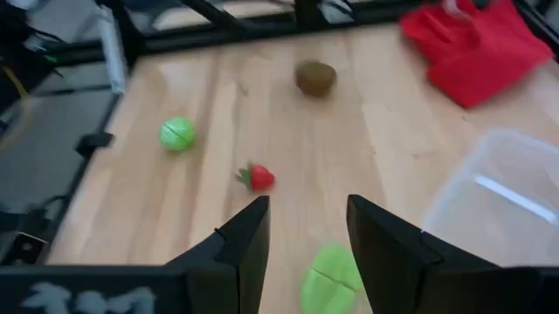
What is the remaining forward travel for the fingers to reach the green fruit seen at (x=177, y=132), in m?
Around 0.287 meters to go.

Is the strawberry seen at (x=255, y=175) at a distance of less than 0.2 meters from the tips of the gripper fingers? Return a boolean.
False

To get my fingers lined up with the green fruit seen at (x=177, y=132), which way and how far do I move sideways, in m?
That's 0.155 meters left.

